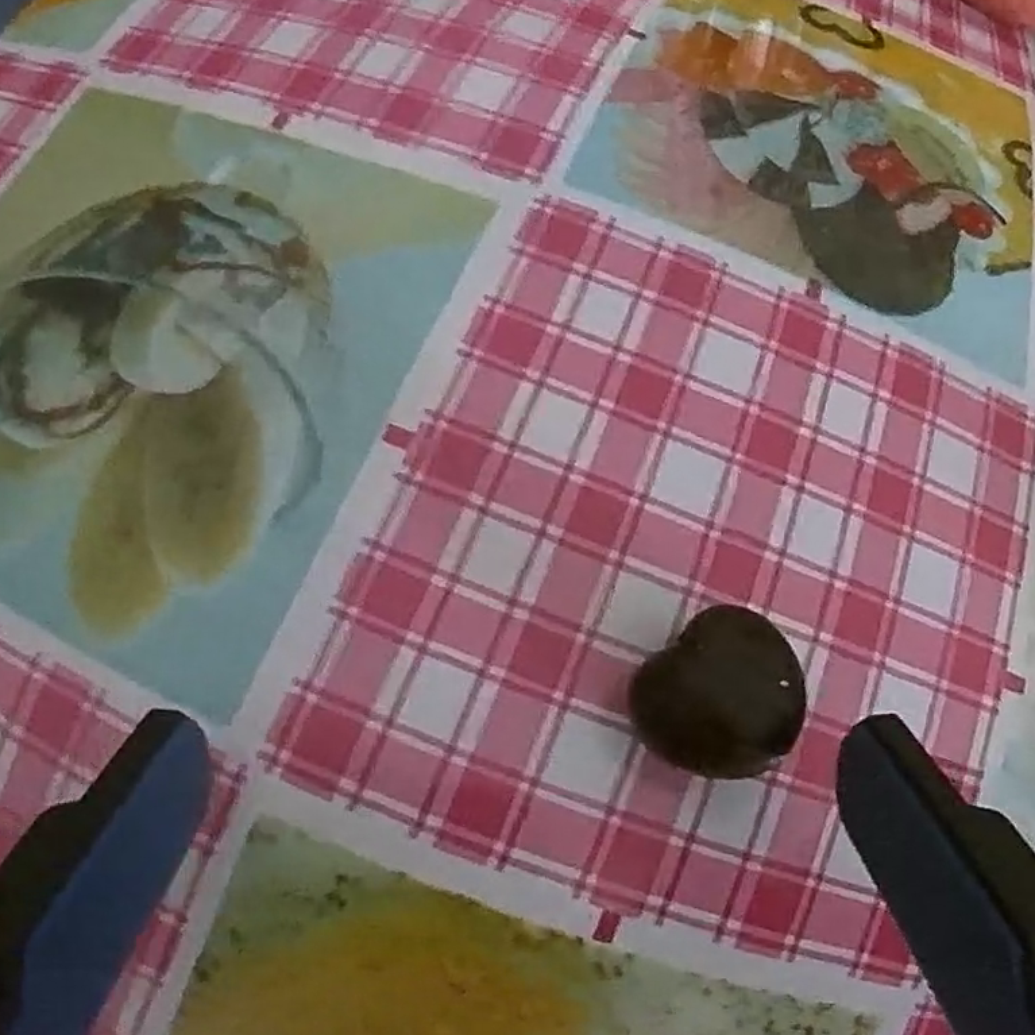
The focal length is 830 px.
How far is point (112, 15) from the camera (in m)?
0.184
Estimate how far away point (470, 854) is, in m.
0.122
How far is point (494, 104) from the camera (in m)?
0.176
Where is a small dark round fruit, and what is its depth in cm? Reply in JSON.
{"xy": [717, 703], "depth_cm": 11.7}
